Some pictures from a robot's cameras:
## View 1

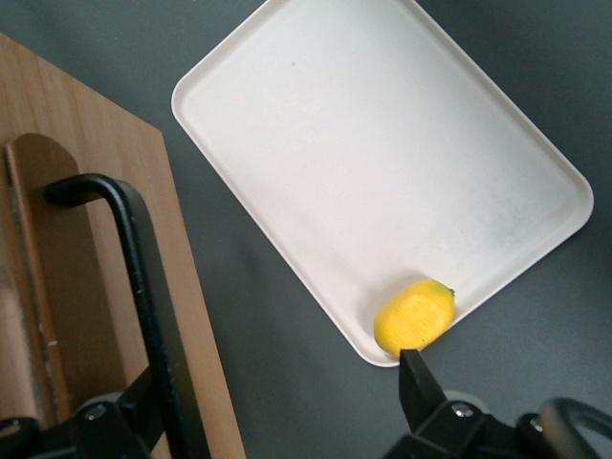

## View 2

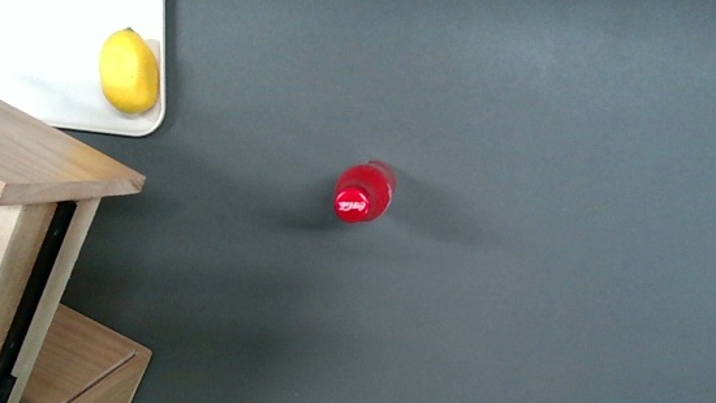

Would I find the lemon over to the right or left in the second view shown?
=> Left
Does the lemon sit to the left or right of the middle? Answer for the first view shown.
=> Right
